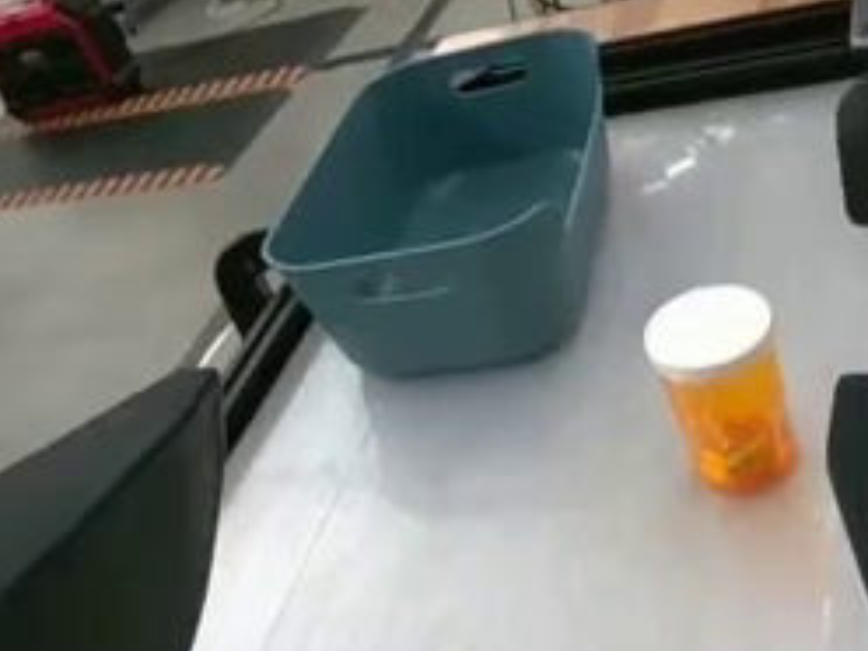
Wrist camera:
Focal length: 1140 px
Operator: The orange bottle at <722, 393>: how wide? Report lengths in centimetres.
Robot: The span of the orange bottle at <722, 393> from edge to edge is 4.0 centimetres.
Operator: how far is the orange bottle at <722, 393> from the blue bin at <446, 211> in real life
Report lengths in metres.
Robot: Straight-line distance, the blue bin at <446, 211> to the orange bottle at <722, 393>: 0.290 metres.
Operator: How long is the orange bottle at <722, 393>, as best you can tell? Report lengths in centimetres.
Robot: The length of the orange bottle at <722, 393> is about 7.6 centimetres.
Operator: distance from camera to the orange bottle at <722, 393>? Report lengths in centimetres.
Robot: The range from the camera to the orange bottle at <722, 393> is 39.0 centimetres.
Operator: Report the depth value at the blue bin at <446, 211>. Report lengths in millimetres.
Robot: In this image, the depth of the blue bin at <446, 211> is roughly 657 millimetres.
